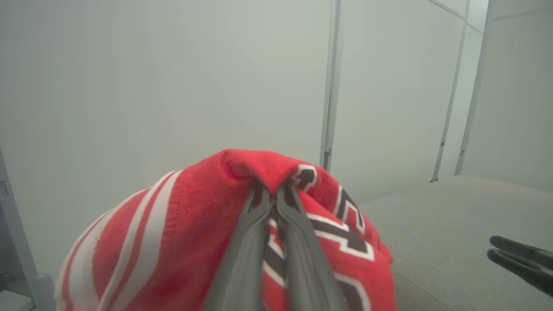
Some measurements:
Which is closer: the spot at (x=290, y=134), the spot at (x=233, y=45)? The spot at (x=233, y=45)
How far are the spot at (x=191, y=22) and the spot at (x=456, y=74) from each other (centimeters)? 153.7 centimeters
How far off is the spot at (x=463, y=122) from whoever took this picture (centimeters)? 137.8 centimeters
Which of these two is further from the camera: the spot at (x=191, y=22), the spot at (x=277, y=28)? The spot at (x=277, y=28)
